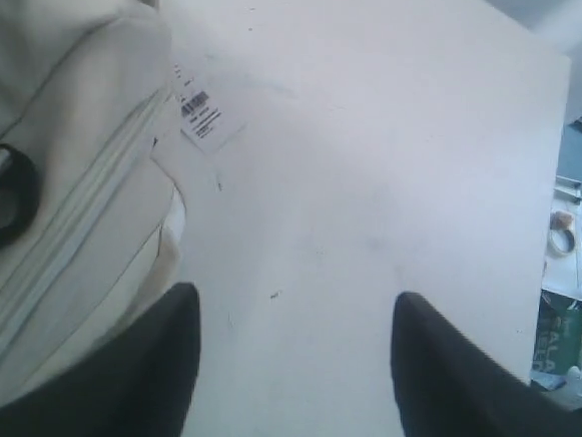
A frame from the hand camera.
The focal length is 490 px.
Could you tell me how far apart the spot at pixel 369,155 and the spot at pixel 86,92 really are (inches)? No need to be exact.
12 inches

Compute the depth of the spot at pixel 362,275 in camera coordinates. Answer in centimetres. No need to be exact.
44 centimetres

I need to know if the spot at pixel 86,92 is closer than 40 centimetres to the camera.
Yep

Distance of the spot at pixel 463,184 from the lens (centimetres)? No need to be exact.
51 centimetres

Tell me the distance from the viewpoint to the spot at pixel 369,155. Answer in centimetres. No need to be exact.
48 centimetres

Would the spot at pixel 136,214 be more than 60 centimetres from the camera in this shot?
Nope

